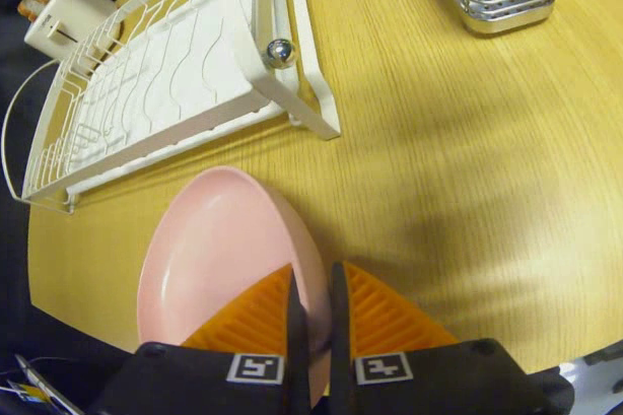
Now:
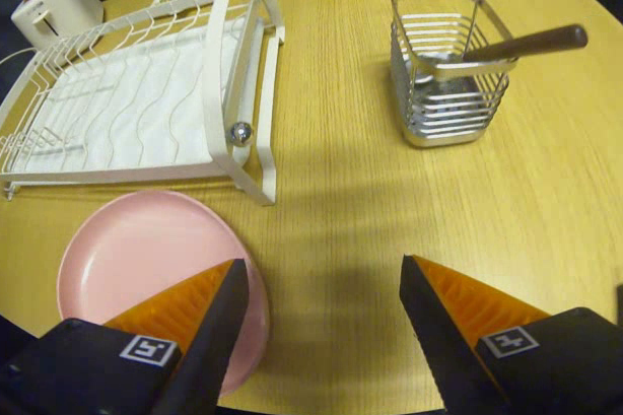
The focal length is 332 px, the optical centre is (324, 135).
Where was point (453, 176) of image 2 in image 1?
[535, 59]
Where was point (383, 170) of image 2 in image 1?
[454, 67]
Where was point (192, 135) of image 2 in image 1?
[228, 79]
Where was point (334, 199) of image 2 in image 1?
[408, 111]
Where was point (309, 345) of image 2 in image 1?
[416, 297]
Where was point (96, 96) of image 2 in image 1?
[129, 80]
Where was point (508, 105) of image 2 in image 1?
out of view
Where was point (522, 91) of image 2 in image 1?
out of view
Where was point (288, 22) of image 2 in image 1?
out of view
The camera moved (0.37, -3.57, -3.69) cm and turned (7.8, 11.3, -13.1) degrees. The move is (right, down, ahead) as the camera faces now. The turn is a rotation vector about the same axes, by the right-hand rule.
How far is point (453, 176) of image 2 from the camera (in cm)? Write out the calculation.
Same point in image 1: (535, 59)
Lens distortion: too large to triangulate
Depth by eye ≈ 23.2 cm
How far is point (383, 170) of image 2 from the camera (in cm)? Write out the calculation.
Same point in image 1: (454, 67)
Lens distortion: too large to triangulate
Depth by eye ≈ 24.6 cm
